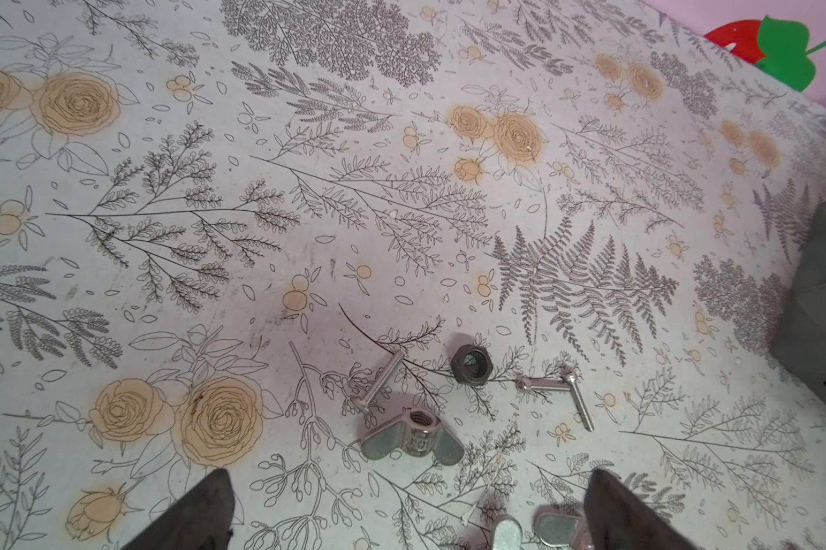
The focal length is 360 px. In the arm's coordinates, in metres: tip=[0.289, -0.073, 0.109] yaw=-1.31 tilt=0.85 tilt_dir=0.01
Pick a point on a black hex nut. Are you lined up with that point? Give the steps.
Black hex nut: pixel (470, 362)
Where the gripper would land, going straight down: (362, 452)
Offset right in the picture ≈ 0.064 m
Offset up in the picture ≈ 0.044 m
Picture right, in the arm's axes = (cos(yaw), sin(yaw)) = (cos(-1.31), sin(-1.31)) = (0.258, -0.966)
Picture up, in the arm's axes = (-sin(yaw), cos(yaw)) = (0.966, 0.258)
Move = offset right × picture right + offset up × picture up = 0.064 × (0.258, -0.966) + 0.044 × (0.966, 0.258) = (0.059, -0.050) m
Goal = tip + move = (0.289, -0.073) + (0.059, -0.050) = (0.348, -0.123) m
Distance to move = √(0.059² + (-0.050)²) = 0.077 m
Lined up (within 0.02 m)? 0.077 ≥ 0.02, so no
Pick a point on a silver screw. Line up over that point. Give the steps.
Silver screw: pixel (360, 402)
Where the gripper would land, going straight down: (362, 452)
Offset right in the picture ≈ -0.002 m
Offset up in the picture ≈ 0.022 m
Picture right, in the arm's axes = (cos(yaw), sin(yaw)) = (cos(-1.31), sin(-1.31)) = (0.258, -0.966)
Picture up, in the arm's axes = (-sin(yaw), cos(yaw)) = (0.966, 0.258)
Move = offset right × picture right + offset up × picture up = -0.002 × (0.258, -0.966) + 0.022 × (0.966, 0.258) = (0.021, 0.008) m
Goal = tip + move = (0.289, -0.073) + (0.021, 0.008) = (0.310, -0.065) m
Distance to move = √(0.021² + 0.008²) = 0.022 m
Lined up to begin with (within 0.02 m)? 0.022 ≥ 0.02, so no
